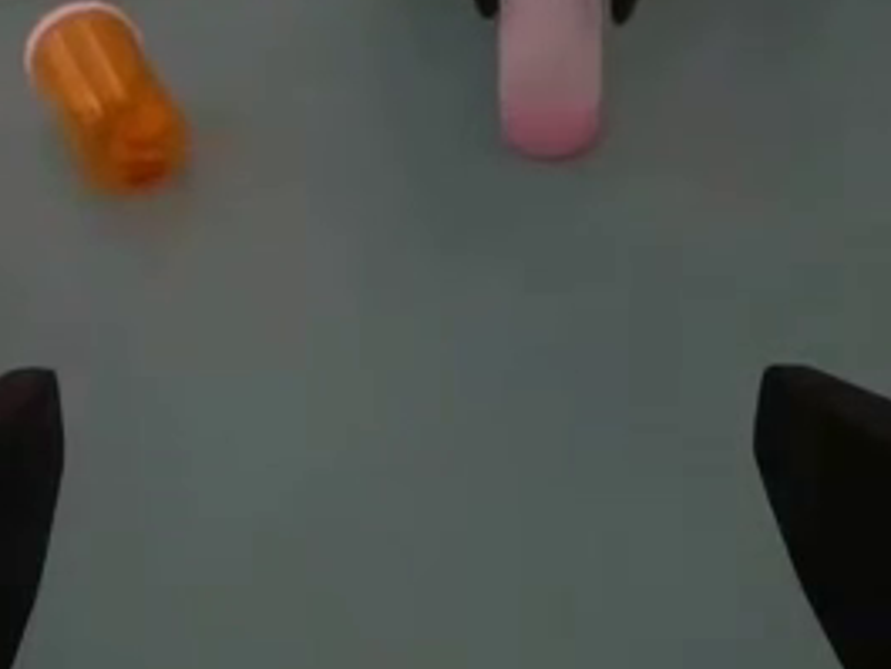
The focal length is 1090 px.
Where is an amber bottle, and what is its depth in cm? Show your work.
Position in the image: (109, 95)
Edge pixels: (57, 8), (153, 186)
Size in the image = √((153 - 57)² + (186 - 8)²) = 202 px
Physical size ≈ 7.5 cm
Depth = focal length × physical size / size in the image = 1090 × 7.5 / 202 = 40.5 cm
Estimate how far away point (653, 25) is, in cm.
41.7
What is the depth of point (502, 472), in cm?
27.4
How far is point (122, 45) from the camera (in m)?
0.386
